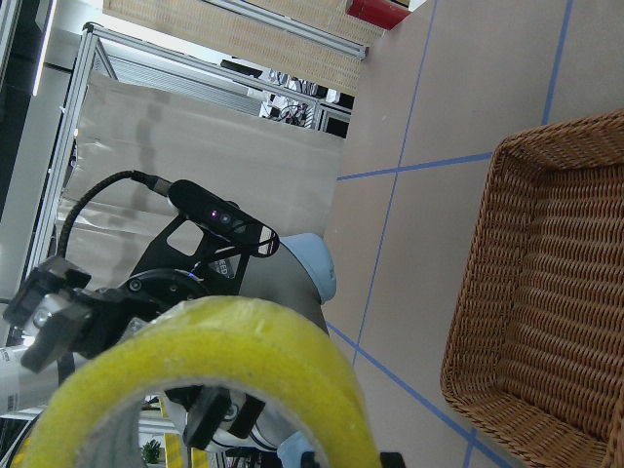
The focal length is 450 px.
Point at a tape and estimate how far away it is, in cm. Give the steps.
Location: (252, 346)
Endpoints: (65, 382), (357, 382)
Apparent size = 357 − 65 = 292 px
Actual size ≈ 8.1 cm
Depth = focal length × actual size ÷ apparent size = 450 × 8.1 ÷ 292 = 12.5 cm
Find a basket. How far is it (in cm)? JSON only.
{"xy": [533, 365], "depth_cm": 52.4}
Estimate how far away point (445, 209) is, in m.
0.782
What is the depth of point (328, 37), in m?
1.371
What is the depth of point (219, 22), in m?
1.567
